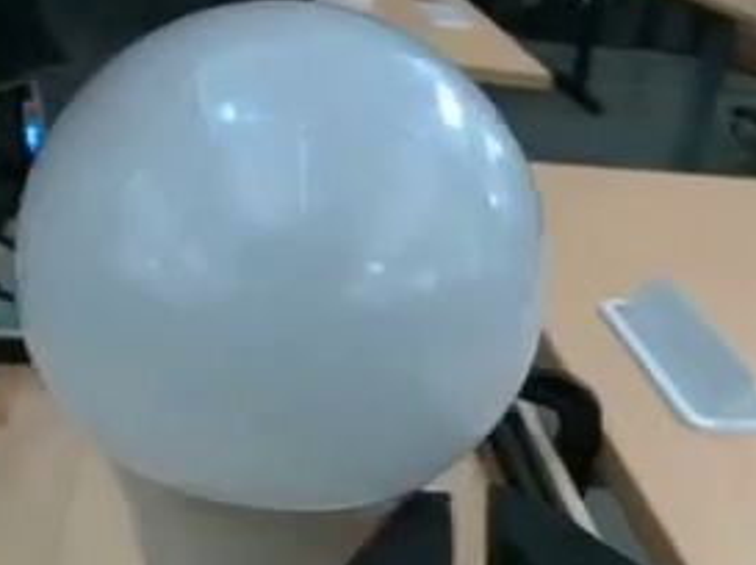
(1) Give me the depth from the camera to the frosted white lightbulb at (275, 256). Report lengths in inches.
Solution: ~3.4in.
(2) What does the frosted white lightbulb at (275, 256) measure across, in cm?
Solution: ~5.7cm.
